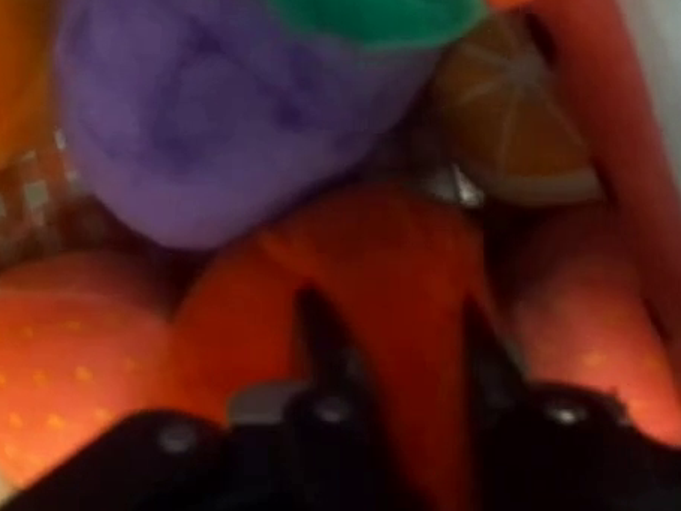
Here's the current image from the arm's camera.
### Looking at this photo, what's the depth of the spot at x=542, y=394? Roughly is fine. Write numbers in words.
Five inches

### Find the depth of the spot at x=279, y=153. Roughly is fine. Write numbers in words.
Seven inches

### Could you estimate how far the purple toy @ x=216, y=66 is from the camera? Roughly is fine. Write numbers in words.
Six inches

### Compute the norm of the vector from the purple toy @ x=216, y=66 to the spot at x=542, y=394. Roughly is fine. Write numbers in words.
Three inches

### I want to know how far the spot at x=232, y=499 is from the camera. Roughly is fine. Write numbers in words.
Five inches

